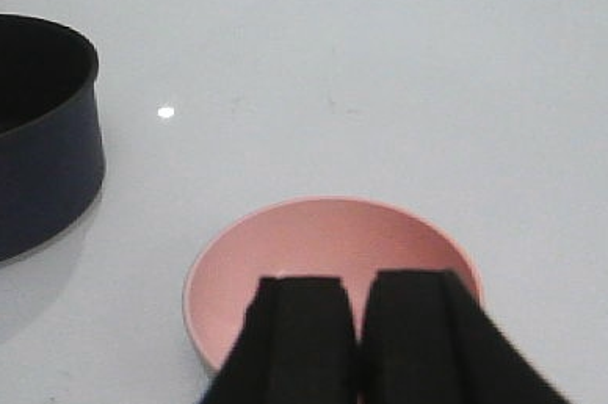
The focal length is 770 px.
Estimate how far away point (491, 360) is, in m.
0.089
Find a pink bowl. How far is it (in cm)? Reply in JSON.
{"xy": [339, 237], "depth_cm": 40.5}
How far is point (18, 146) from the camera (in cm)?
40.2
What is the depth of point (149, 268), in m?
0.437
